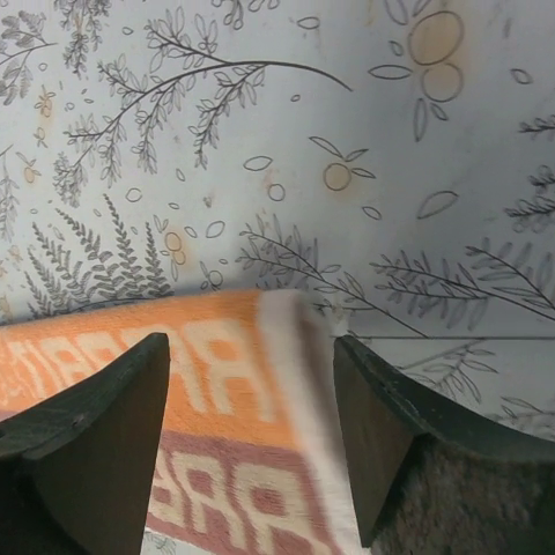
Distance from the claw tips to the towel @ x=250, y=496 is estimated at 8.3 cm.
